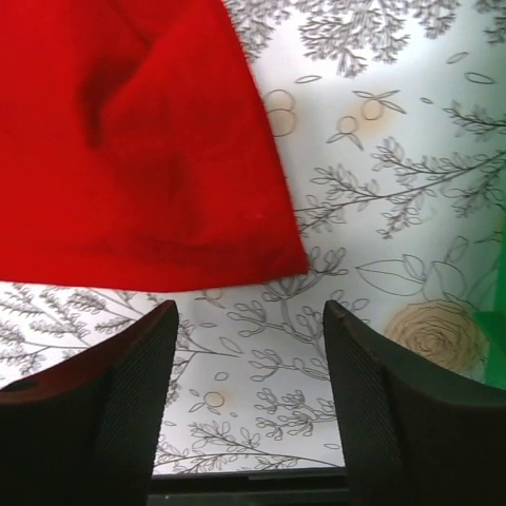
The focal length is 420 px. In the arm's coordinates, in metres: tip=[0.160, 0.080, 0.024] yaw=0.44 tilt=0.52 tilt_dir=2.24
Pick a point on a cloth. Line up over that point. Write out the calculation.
Cloth: pixel (97, 150)
Spot straight below the gripper: (255, 291)
Offset right in the picture ~ -0.056 m
Offset up in the picture ~ 0.054 m
Picture right, in the arm's axes = (cos(yaw), sin(yaw)) = (cos(0.44), sin(0.44)) = (0.905, 0.426)
Picture up, in the arm's axes = (-sin(yaw), cos(yaw)) = (-0.426, 0.905)
Move = offset right * picture right + offset up * picture up = -0.056 * (0.905, 0.426) + 0.054 * (-0.426, 0.905) = (-0.074, 0.025) m
New position = tip + move = (0.160, 0.080) + (-0.074, 0.025) = (0.086, 0.105) m
Length of the move = sqrt((-0.074)**2 + 0.025**2) = 0.078 m
Lined up already (within 0.02 m)? 0.078 >= 0.02, so no
